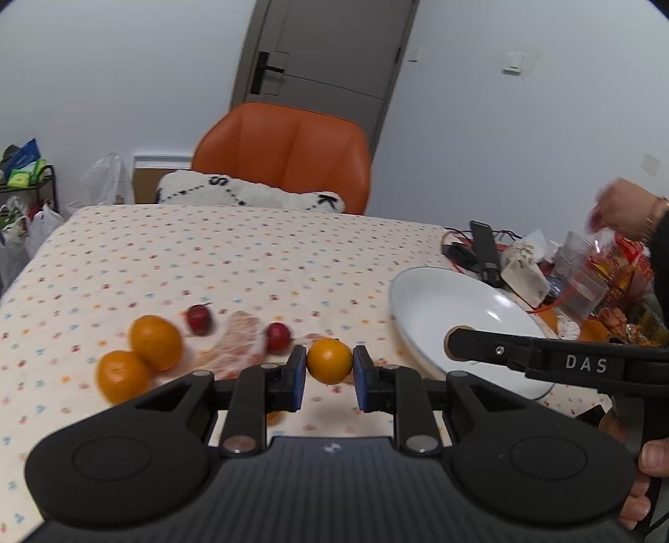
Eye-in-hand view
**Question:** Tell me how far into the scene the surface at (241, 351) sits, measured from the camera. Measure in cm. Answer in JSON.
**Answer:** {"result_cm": 21.5}

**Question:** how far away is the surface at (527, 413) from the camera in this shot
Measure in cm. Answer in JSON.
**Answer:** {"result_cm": 6.2}

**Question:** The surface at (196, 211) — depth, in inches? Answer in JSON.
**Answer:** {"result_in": 17.2}

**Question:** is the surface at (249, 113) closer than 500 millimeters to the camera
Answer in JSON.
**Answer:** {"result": false}

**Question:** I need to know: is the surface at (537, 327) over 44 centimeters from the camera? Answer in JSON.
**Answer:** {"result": false}

